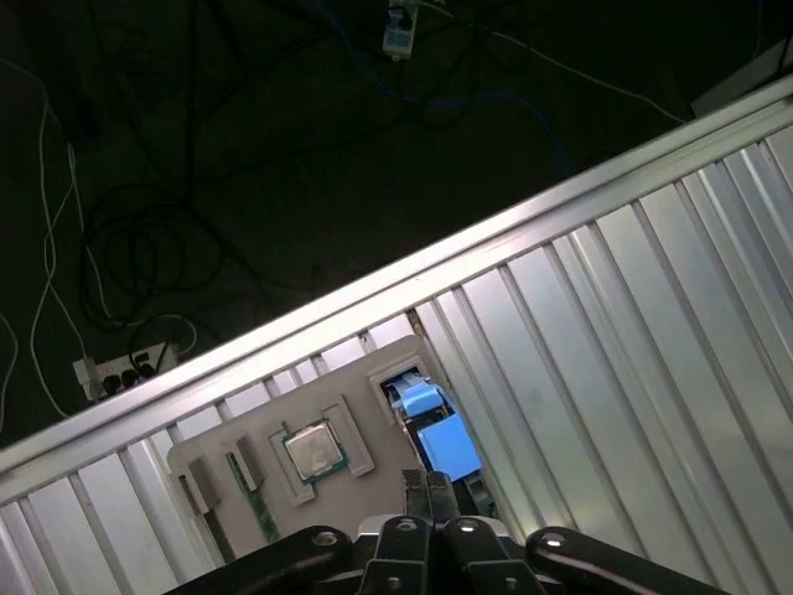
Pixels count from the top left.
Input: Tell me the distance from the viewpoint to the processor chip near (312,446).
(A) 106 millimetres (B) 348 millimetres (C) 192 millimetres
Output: (B) 348 millimetres
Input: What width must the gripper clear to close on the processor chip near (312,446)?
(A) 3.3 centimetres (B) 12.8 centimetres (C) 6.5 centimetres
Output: (A) 3.3 centimetres
